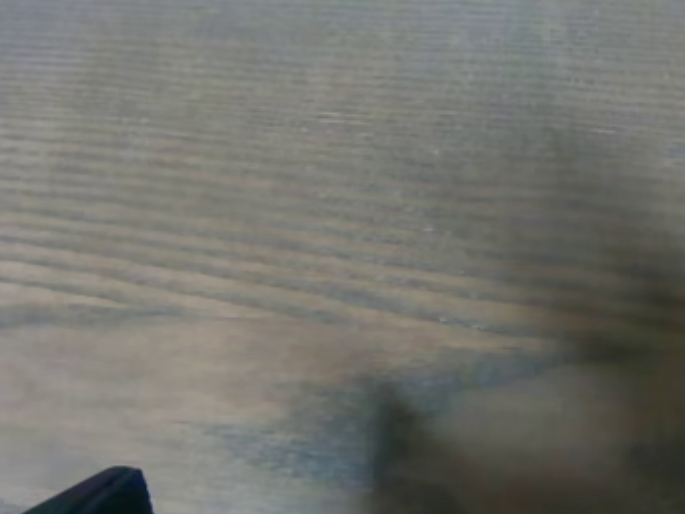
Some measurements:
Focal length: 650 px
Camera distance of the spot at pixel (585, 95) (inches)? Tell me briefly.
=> Looks like 8.8 inches.
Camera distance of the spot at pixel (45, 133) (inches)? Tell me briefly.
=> Looks like 10.4 inches.
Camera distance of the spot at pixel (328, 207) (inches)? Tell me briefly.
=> Looks like 8.8 inches.
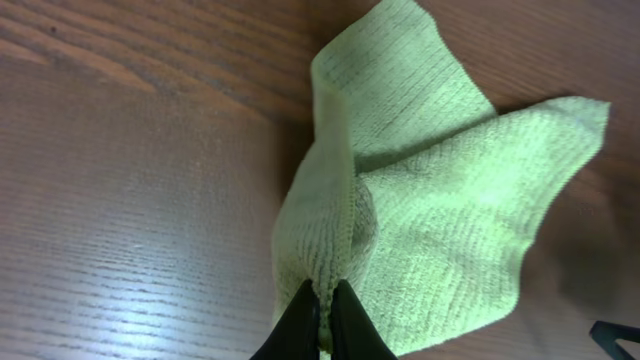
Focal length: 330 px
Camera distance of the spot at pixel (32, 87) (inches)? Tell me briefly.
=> Looks like 7.5 inches.
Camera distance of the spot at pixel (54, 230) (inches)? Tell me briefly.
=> Looks like 7.6 inches.
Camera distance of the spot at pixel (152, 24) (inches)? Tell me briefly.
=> Looks like 8.2 inches.
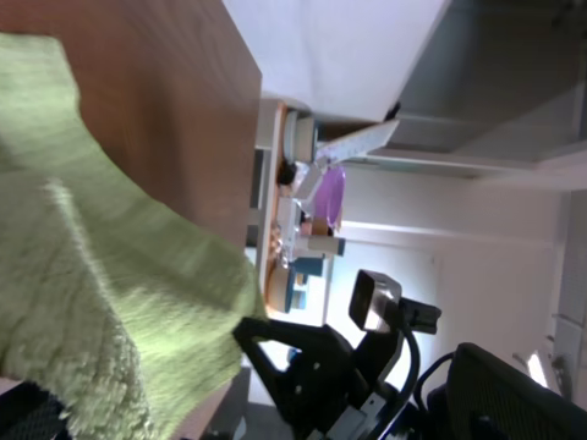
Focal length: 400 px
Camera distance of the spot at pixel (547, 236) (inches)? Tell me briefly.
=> Looks like 115.3 inches.
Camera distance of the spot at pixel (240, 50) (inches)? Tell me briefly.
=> Looks like 30.0 inches.
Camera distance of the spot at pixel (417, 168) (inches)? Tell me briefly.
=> Looks like 101.0 inches.
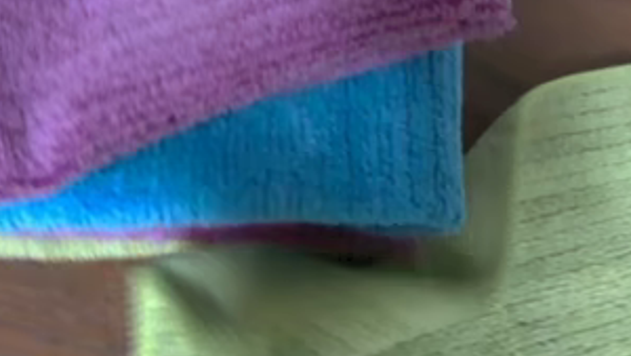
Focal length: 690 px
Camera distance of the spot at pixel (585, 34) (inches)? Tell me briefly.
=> Looks like 10.8 inches.
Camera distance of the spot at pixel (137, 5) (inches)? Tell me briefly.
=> Looks like 6.0 inches.
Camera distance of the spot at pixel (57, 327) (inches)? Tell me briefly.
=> Looks like 8.9 inches.
